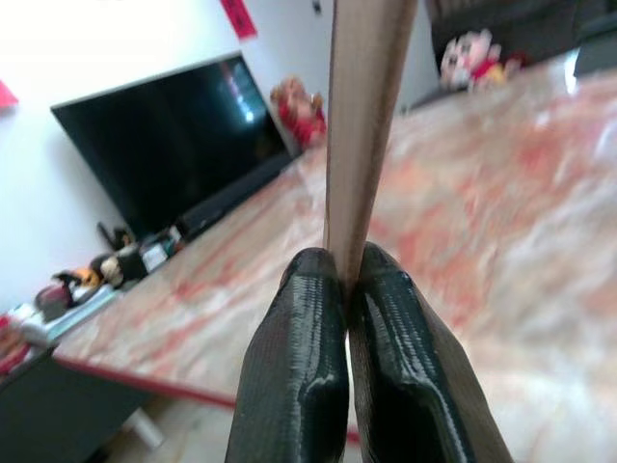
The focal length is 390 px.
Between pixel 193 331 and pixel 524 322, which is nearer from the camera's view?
pixel 524 322

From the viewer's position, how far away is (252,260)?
0.510 m

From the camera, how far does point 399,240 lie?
371 millimetres

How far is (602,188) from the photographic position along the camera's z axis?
29.8 centimetres

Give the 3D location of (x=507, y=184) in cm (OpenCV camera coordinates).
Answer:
(19.2, -4.4, 37.4)

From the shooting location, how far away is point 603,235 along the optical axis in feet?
0.821

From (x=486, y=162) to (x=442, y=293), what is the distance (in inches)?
9.40

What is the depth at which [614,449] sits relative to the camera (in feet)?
0.458

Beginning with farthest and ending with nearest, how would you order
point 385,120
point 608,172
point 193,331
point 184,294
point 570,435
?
point 184,294, point 193,331, point 608,172, point 570,435, point 385,120

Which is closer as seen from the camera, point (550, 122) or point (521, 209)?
point (521, 209)

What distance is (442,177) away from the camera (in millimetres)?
462

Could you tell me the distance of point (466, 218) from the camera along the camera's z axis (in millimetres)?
351

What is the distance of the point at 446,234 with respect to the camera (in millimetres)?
341

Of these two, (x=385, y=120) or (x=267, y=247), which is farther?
(x=267, y=247)

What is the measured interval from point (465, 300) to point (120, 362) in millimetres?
359

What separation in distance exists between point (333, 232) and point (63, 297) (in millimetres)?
1257

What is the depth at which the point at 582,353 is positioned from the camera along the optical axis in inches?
7.05

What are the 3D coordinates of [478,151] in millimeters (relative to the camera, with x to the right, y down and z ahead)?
(214, -99, 487)

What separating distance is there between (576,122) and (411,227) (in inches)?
9.35

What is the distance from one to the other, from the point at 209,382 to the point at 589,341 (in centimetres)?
25.4

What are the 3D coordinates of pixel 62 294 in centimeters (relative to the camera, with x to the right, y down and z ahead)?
(-71.4, 18.6, 111.1)

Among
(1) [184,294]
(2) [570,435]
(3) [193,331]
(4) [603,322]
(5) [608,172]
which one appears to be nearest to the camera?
(2) [570,435]

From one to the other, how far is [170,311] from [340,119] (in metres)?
0.461
